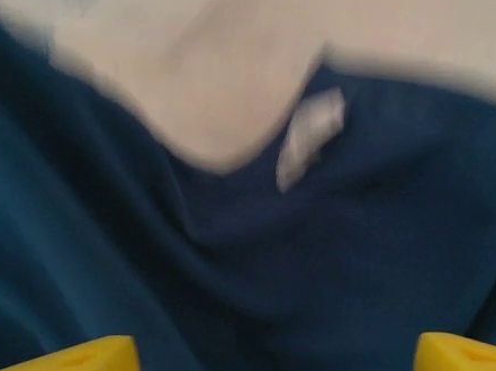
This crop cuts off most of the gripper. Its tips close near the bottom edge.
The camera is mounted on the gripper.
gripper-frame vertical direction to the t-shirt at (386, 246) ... down
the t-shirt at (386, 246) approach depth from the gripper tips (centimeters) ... 17.5
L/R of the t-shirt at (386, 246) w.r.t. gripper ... right
